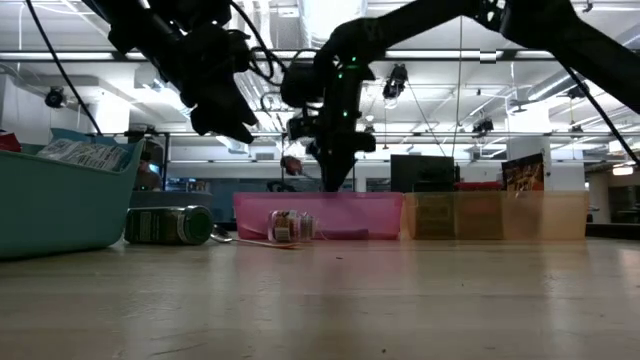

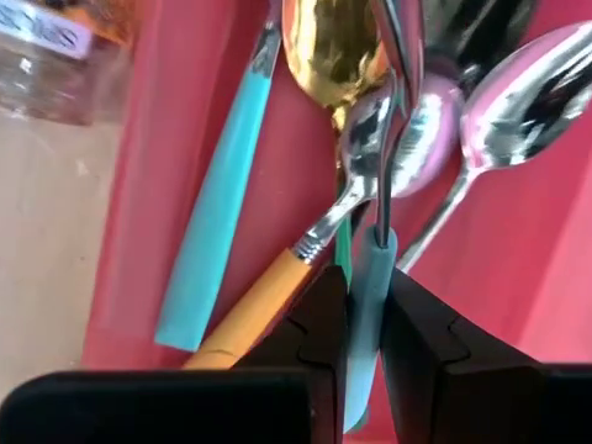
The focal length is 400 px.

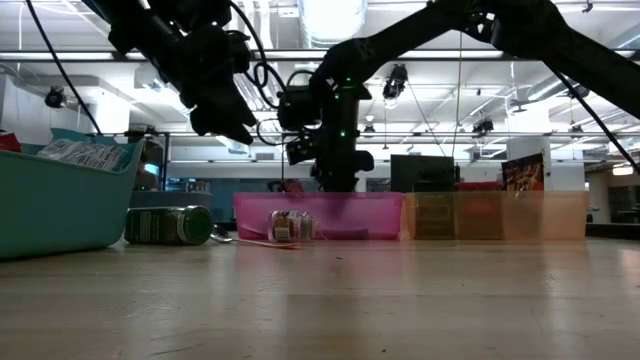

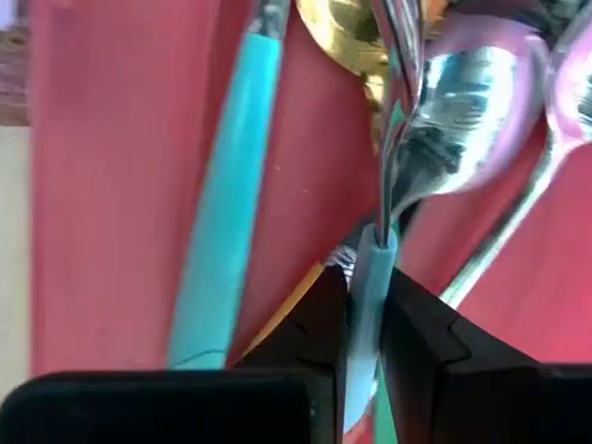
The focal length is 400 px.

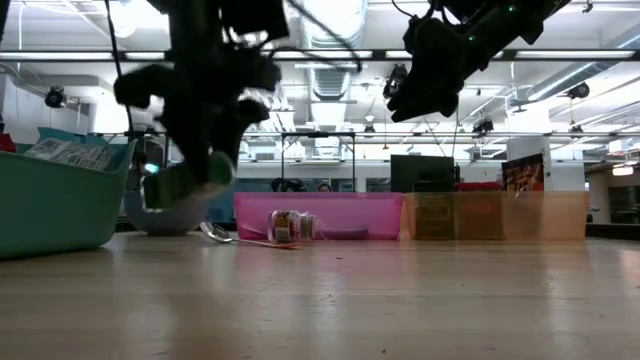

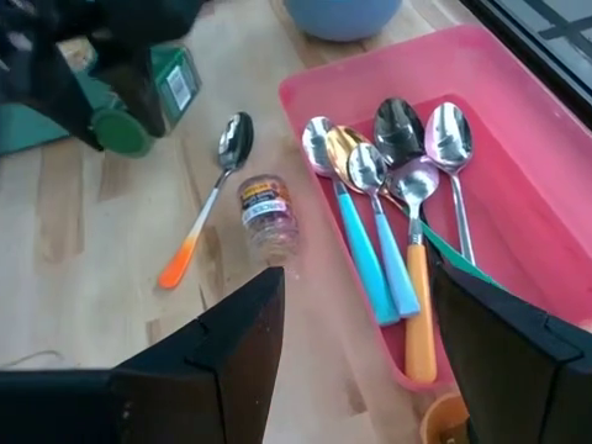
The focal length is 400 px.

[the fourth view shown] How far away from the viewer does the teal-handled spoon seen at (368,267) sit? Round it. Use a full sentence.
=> The distance from the camera to the teal-handled spoon seen at (368,267) is 9cm.
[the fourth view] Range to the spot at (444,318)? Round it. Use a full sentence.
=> The range from the camera to the spot at (444,318) is 7cm.
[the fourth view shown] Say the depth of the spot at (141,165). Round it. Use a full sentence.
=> The distance from the camera to the spot at (141,165) comes out to 13cm.
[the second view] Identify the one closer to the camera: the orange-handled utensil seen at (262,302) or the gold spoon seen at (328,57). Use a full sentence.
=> Depth-wise, of the orange-handled utensil seen at (262,302) and the gold spoon seen at (328,57), the nearer is the gold spoon.
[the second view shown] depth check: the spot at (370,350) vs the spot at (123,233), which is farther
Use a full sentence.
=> Between the spot at (123,233) and the spot at (370,350), the one that lies farther from the camera is the spot at (123,233).
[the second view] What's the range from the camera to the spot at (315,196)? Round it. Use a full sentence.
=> The image puts the spot at (315,196) at a depth of 16cm.
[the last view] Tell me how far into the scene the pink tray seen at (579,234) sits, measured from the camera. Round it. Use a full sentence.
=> The scene depth at the pink tray seen at (579,234) is 28cm.
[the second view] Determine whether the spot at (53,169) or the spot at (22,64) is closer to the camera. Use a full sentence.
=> Weighing the spot at (53,169) against the spot at (22,64) for camera distance, the nearer is the spot at (22,64).
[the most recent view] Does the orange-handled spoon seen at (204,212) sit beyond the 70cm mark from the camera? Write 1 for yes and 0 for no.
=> 0
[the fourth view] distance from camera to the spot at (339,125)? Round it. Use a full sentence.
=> Judging by eye, the spot at (339,125) is 12cm from the camera.
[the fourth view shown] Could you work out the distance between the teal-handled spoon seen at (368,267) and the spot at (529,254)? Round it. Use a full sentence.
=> The actual distance between the teal-handled spoon seen at (368,267) and the spot at (529,254) is close to 8cm.
